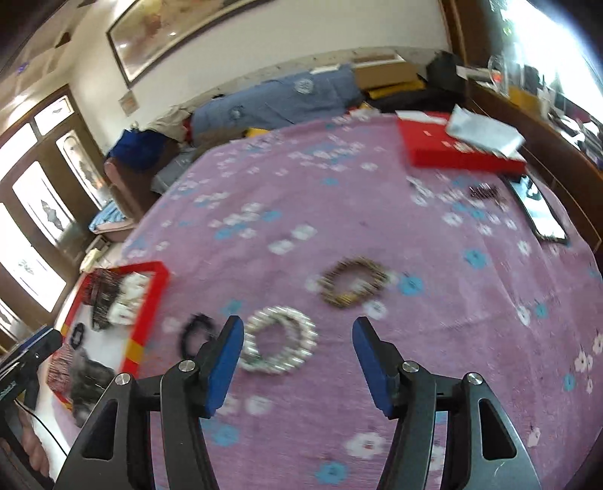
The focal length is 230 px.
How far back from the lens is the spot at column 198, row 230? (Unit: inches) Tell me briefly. 14.5 inches, roughly.
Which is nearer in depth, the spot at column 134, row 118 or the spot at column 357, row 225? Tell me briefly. The spot at column 357, row 225, it seems.
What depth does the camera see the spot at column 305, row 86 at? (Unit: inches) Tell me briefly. 48.5 inches, roughly.
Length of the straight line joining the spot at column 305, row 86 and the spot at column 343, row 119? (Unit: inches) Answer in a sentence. I'd say 42.7 inches.
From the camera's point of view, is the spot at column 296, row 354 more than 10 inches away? No
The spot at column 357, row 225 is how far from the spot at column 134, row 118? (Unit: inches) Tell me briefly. approx 123.5 inches
